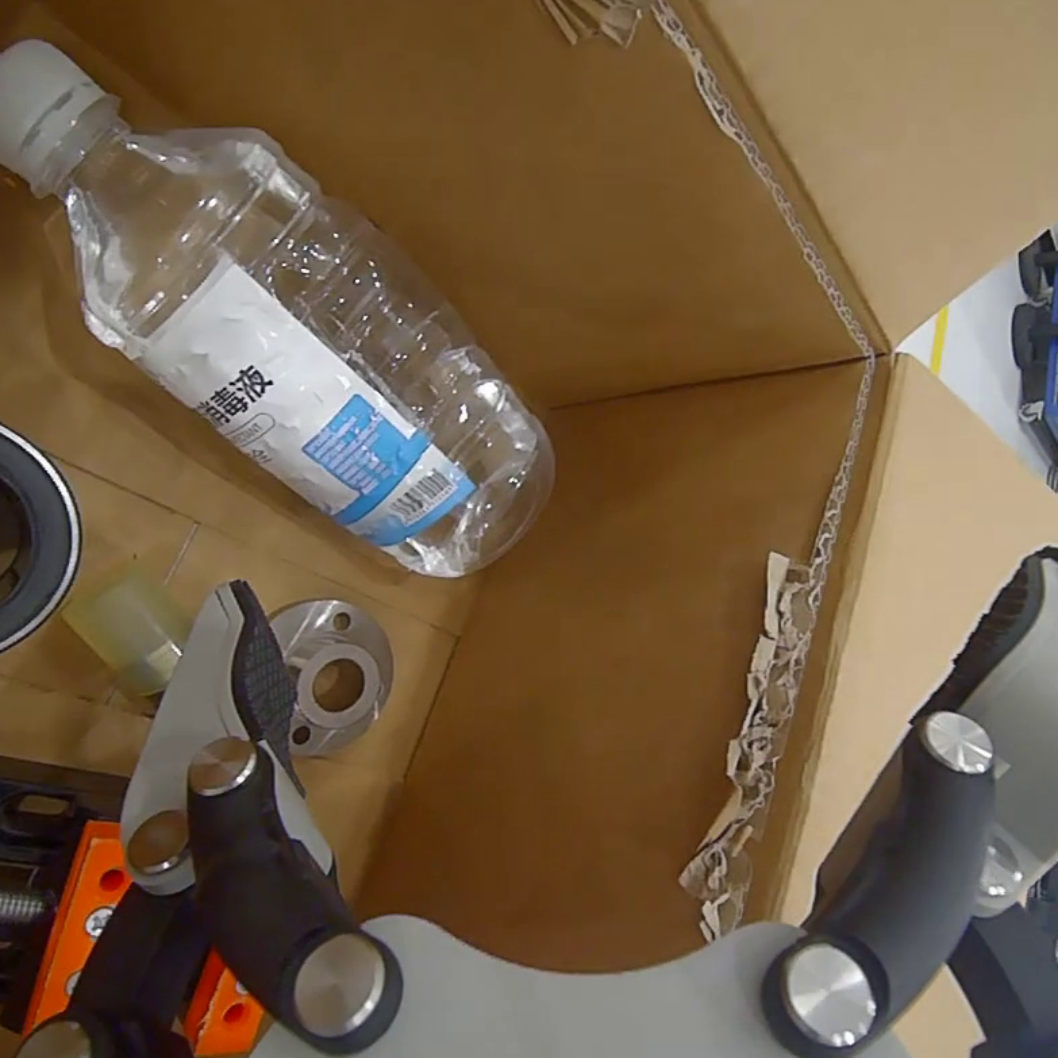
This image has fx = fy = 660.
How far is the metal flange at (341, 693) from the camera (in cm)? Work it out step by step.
Real span ~ 5.3 cm
Edge pixels: (327, 600), (350, 744)
Span in the image = sqrt((350 - 327)**2 + (744 - 600)**2) = 146 px
Depth = focal length * real span / span in the image = 660 * 5.3 / 146 = 24.0 cm
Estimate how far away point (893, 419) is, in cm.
19.4
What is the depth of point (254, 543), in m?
0.23
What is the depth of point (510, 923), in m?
0.20
